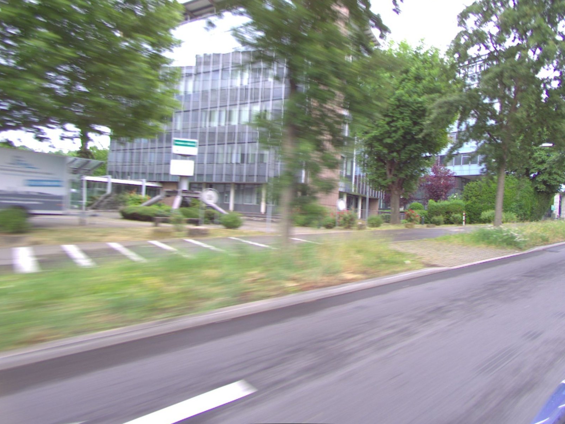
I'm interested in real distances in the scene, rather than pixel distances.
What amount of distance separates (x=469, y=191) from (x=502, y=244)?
27.4 m

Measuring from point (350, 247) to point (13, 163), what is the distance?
11090 mm

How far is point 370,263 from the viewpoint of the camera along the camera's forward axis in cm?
771

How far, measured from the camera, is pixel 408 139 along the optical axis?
21864 mm

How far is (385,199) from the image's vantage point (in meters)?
48.4

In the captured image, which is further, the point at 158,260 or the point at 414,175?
the point at 414,175

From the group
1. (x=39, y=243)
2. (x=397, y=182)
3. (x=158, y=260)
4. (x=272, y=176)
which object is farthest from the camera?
(x=397, y=182)

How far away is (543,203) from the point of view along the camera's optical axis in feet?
121

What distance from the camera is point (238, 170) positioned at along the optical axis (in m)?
33.1

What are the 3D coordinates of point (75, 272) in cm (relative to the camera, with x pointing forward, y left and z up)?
(608, 353, -99)

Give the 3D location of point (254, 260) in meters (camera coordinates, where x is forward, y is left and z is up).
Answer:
(6.76, 0.53, -0.90)

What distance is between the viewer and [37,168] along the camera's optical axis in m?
12.0

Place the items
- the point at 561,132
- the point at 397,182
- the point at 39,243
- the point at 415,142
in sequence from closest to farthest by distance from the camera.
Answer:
the point at 39,243, the point at 561,132, the point at 415,142, the point at 397,182

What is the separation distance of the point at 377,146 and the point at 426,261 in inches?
541

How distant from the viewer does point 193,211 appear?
21.3 m

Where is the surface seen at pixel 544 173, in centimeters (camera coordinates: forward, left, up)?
(3608, -2756, 389)

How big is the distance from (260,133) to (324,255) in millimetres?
3027

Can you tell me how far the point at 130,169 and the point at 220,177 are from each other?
1398cm

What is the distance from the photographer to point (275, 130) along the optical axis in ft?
26.4

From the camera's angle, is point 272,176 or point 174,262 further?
point 272,176

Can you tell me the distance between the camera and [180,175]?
23.5 m

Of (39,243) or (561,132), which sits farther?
(561,132)

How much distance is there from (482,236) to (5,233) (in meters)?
16.2
